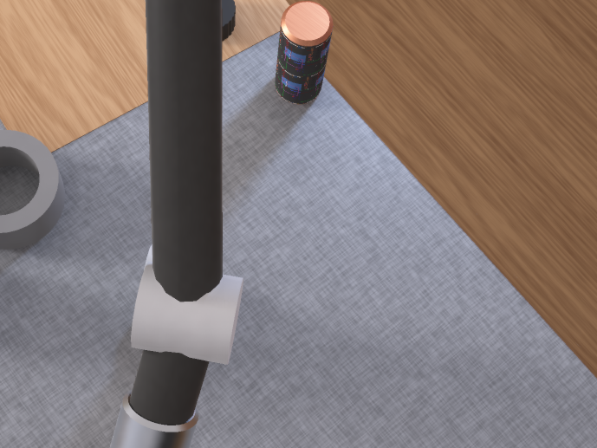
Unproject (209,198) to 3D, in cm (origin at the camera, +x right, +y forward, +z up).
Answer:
(-5.3, 61.9, 1.5)

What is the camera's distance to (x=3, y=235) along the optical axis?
1049 mm

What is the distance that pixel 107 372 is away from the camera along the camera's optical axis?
1.050 m

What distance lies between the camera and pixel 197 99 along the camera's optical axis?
23.39 inches

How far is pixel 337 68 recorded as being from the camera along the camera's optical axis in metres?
2.237

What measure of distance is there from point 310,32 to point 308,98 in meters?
0.119

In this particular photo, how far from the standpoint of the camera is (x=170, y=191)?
0.613 metres

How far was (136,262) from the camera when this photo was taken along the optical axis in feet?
3.588

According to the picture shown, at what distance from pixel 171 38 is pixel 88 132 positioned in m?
0.582

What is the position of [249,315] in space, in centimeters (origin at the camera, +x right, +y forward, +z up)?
(-5.1, 108.1, -9.5)

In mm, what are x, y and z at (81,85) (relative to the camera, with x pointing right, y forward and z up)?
(-241, 1161, 154)

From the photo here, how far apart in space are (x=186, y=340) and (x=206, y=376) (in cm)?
42.6

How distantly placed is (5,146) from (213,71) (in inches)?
21.36

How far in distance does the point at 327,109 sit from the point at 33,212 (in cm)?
34.3

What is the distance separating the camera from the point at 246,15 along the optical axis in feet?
3.965

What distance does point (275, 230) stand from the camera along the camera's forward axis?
1.117 metres

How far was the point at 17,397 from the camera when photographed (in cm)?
103.5

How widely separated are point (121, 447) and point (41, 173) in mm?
462
